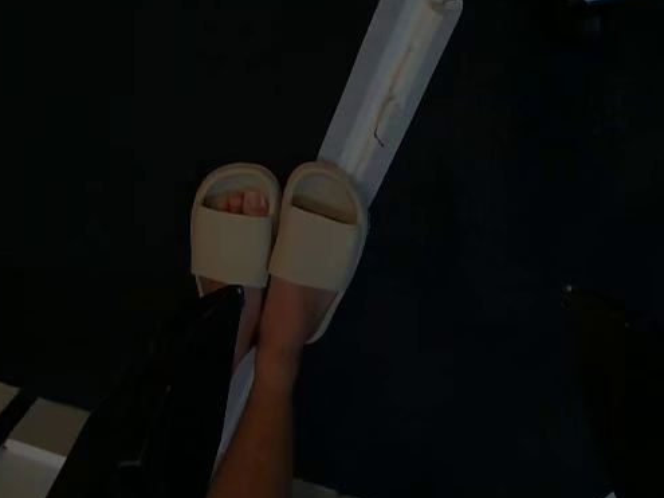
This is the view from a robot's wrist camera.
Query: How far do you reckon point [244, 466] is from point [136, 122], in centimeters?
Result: It's about 36.3 cm.
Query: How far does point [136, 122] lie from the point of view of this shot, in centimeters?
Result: It's about 58.0 cm away.
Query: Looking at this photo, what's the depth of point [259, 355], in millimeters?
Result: That's 595 mm.
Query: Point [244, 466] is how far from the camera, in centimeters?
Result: The depth is 53.2 cm.
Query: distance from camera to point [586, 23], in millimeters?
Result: About 465 mm from the camera.
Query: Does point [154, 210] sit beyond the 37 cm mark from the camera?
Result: Yes.
